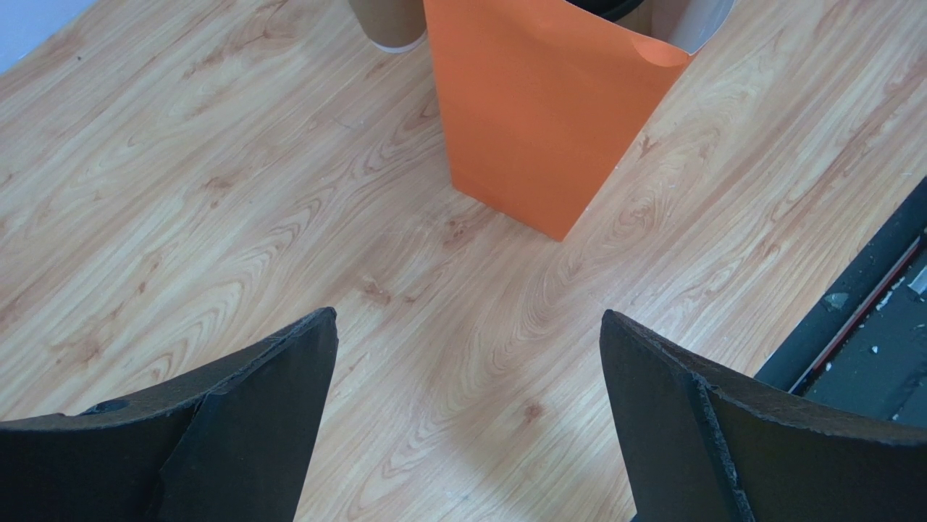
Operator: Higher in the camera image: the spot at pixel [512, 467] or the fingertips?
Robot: The fingertips are higher in the camera image.
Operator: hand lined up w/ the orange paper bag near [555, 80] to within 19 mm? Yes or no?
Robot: no
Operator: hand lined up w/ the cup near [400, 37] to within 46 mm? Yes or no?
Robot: no
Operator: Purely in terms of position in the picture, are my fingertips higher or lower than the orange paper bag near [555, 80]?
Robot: The fingertips are lower in the picture.
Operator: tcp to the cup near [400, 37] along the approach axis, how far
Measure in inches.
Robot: Approximately 14.2 in.
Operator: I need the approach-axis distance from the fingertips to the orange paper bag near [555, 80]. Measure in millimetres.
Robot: Roughly 113 mm ahead of the tips.
